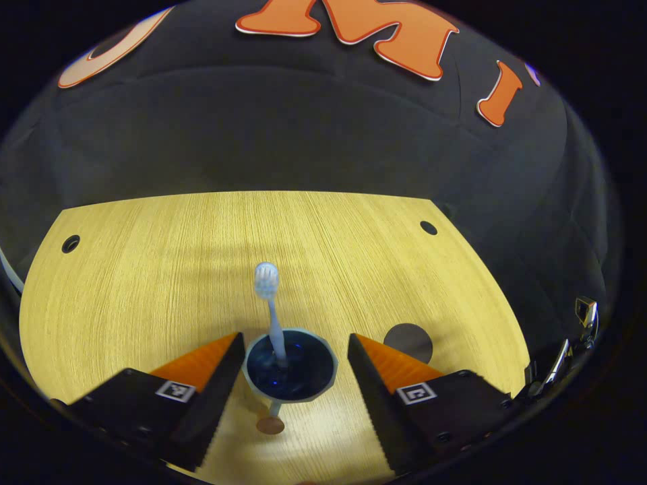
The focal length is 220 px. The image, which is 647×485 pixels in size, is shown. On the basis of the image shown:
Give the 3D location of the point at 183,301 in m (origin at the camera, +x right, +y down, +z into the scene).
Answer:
(-0.195, 0.096, 0.244)

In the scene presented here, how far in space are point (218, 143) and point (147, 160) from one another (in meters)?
0.156

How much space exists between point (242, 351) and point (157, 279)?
0.720 feet

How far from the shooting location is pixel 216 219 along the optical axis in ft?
1.198

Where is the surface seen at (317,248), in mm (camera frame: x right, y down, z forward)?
(-10, 12, 385)

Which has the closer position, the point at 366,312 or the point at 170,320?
the point at 170,320

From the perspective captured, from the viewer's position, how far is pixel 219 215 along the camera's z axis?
37.3cm

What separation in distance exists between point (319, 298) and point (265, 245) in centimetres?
13.6

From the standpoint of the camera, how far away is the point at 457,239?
0.559 meters

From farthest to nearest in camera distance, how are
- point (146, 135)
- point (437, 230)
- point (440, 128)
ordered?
point (437, 230), point (440, 128), point (146, 135)

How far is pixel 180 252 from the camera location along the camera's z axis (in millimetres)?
295

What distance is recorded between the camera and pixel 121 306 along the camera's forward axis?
0.638 ft

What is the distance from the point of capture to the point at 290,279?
325mm

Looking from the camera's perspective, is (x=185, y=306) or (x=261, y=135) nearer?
(x=185, y=306)

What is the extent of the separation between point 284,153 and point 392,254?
318mm

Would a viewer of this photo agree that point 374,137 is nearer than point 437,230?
Yes

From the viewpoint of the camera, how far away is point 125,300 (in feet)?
0.668

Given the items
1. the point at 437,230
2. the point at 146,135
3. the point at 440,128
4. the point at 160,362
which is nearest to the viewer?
the point at 160,362

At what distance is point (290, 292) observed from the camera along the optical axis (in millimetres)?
310

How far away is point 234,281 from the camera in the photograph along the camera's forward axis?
292 mm

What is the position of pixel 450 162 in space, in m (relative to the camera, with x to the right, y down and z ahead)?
(0.374, -0.257, 0.497)

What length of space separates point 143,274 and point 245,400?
261 mm

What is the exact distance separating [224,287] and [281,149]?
0.986ft
